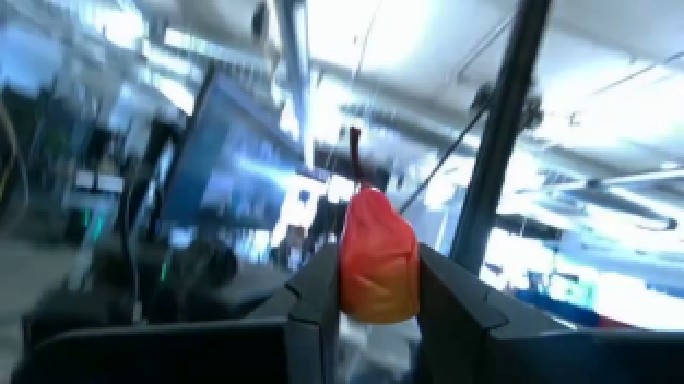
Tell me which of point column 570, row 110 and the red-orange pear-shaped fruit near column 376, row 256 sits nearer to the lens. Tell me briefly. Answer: Closer: the red-orange pear-shaped fruit near column 376, row 256
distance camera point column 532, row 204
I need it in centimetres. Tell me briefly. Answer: Looks like 494 centimetres.
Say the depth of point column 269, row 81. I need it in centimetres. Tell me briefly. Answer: The depth is 425 centimetres.
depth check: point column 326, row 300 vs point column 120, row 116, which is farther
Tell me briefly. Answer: Point column 120, row 116 is the more distant one.
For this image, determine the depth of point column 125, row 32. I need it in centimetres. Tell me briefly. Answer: 423 centimetres or so.
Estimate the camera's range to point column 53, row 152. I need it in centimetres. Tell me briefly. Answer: It's about 395 centimetres away.
